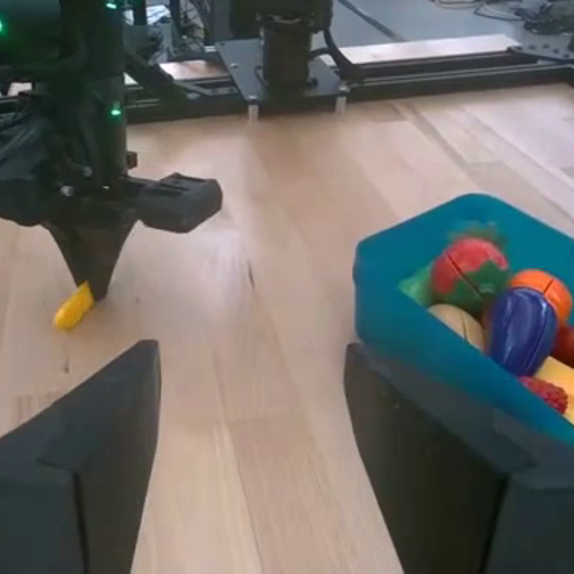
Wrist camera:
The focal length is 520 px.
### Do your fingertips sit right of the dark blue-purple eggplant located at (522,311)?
no

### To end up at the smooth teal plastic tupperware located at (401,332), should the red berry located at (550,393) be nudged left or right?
left

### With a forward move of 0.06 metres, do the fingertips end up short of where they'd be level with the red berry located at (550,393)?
yes

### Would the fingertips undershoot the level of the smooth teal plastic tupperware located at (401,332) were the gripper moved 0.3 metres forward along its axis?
no

